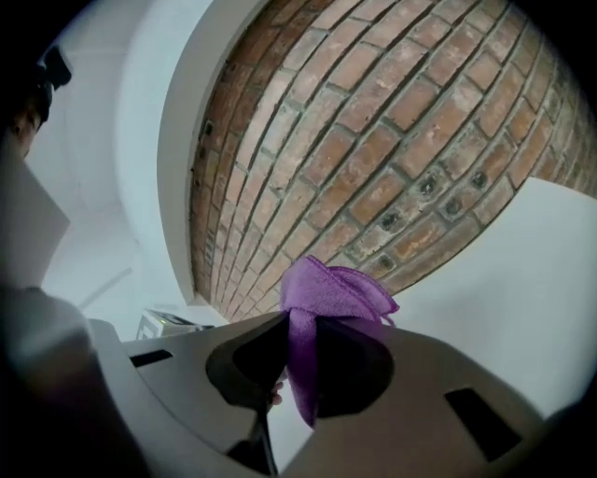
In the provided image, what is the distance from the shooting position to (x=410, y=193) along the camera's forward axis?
20.5 cm

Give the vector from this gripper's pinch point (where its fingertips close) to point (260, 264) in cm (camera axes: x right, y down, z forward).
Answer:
(-13.0, 2.5, 35.0)

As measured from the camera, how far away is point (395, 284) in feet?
0.951

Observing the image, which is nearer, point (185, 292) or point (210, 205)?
point (210, 205)

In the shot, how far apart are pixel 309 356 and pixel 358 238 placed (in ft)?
0.801

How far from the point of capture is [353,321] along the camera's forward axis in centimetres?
7.8

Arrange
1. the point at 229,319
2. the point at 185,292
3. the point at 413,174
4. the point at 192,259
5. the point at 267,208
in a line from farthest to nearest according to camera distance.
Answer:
the point at 229,319 → the point at 185,292 → the point at 192,259 → the point at 267,208 → the point at 413,174

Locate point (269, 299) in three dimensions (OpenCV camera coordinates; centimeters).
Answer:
(-13.2, 23.6, 54.1)

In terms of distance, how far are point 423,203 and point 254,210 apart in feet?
1.252

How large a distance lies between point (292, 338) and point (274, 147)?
12.89 inches

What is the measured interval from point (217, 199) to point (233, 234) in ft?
0.419

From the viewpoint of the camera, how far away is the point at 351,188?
0.246m

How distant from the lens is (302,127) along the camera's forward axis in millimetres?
227

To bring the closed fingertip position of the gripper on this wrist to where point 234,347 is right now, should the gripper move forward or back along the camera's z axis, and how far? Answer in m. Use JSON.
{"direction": "back", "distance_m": 0.056}

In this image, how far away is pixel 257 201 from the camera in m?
0.346

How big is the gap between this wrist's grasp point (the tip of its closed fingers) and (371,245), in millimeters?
234

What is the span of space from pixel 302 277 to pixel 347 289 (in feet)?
0.111

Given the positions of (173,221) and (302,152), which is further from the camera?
(173,221)

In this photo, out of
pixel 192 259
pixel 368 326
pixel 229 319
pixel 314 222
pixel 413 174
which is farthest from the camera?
pixel 229 319

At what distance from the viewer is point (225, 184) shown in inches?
14.38

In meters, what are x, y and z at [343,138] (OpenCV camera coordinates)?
(0.074, -0.181, 0.211)

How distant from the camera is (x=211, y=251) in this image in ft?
1.881

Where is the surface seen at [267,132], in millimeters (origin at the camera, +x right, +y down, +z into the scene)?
(-74, -236, 255)

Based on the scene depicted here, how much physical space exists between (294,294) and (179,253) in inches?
28.80

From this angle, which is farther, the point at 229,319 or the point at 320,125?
the point at 229,319

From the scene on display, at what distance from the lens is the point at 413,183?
0.643ft

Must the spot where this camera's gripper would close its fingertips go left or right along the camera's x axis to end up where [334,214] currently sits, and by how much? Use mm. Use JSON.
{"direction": "right", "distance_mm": 74}
